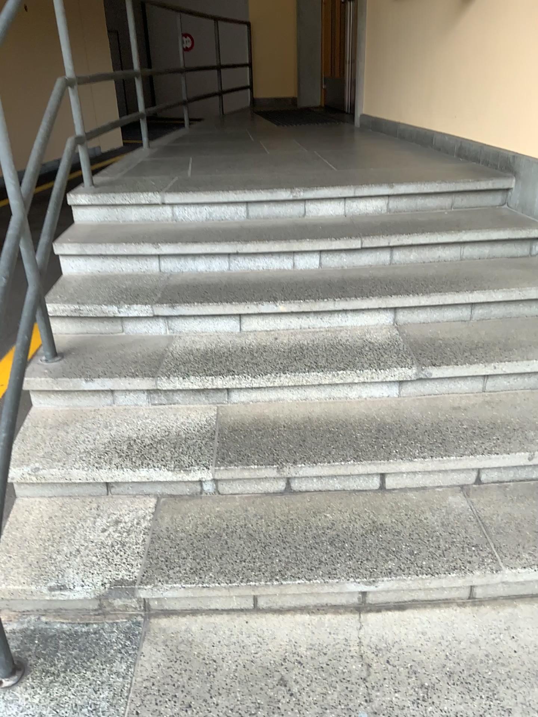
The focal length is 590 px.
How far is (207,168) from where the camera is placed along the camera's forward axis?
3.24 meters

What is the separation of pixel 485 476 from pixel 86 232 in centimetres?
190

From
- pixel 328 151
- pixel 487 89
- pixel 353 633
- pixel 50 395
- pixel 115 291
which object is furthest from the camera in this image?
pixel 328 151

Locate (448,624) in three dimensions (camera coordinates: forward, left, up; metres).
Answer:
(1.61, -0.49, -0.74)

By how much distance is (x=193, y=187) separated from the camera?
2.84 metres

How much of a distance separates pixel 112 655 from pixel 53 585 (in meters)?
0.24

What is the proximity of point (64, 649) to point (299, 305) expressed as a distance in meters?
1.40

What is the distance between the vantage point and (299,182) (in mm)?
2887

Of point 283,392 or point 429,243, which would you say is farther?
point 429,243

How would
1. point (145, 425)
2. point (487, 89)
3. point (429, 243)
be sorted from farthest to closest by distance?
point (487, 89)
point (429, 243)
point (145, 425)

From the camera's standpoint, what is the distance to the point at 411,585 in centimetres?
161

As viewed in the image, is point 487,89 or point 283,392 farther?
point 487,89

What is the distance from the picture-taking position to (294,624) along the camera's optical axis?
1.62 m

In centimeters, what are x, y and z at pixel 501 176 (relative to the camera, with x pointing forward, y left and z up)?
(283, -111, 83)

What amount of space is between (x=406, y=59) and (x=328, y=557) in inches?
134

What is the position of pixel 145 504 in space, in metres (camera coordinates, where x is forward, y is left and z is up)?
(1.88, 0.38, -0.48)

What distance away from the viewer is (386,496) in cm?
188

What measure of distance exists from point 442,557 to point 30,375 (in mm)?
1486

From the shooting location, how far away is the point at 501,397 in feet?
6.77

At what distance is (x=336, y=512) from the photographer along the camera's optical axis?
1.82 m

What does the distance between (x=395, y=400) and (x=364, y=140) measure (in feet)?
8.26

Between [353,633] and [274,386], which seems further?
[274,386]

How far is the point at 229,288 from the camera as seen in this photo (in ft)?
7.82
